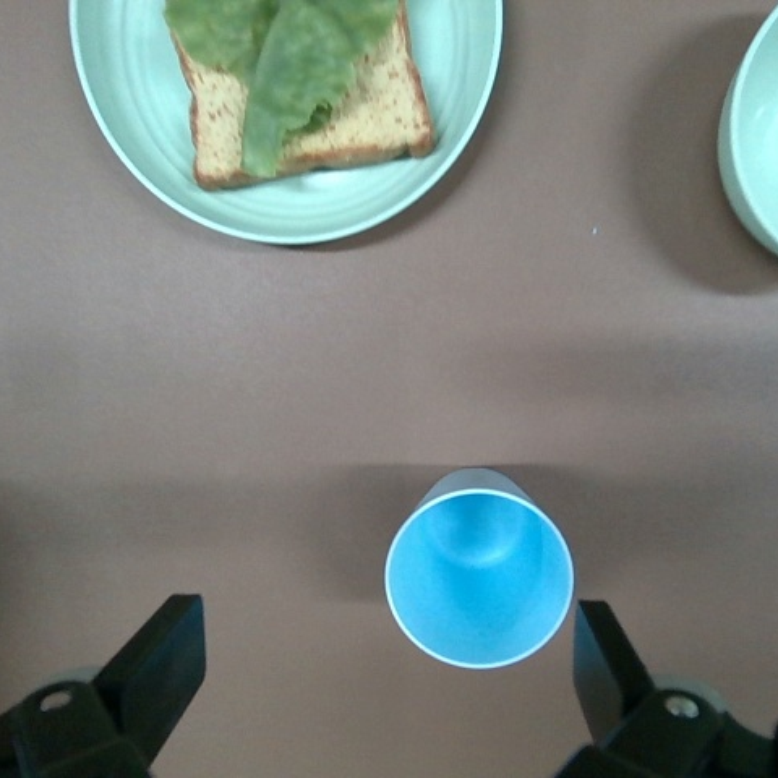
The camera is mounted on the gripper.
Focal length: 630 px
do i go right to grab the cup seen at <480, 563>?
Yes
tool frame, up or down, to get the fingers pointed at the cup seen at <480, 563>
down
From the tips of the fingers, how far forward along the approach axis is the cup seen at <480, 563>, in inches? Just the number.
6.8
